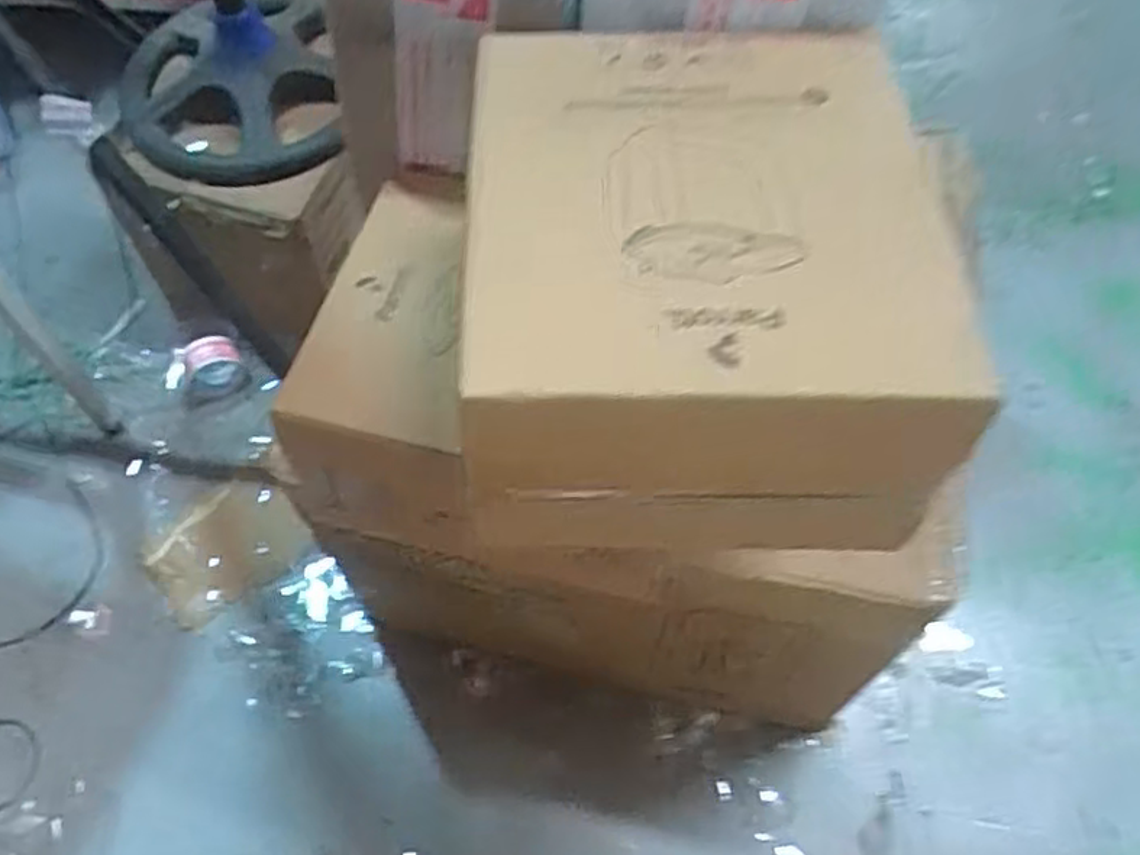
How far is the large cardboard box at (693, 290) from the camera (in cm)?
56.4
